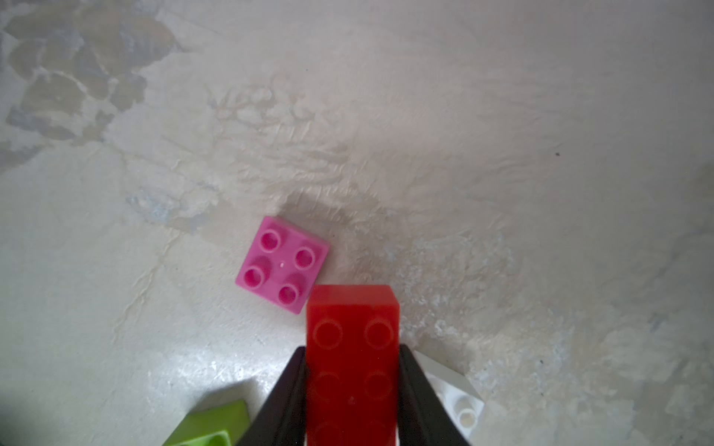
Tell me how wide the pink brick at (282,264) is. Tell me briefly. Close to 3.2 centimeters.
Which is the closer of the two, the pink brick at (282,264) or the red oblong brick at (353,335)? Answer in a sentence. That would be the red oblong brick.
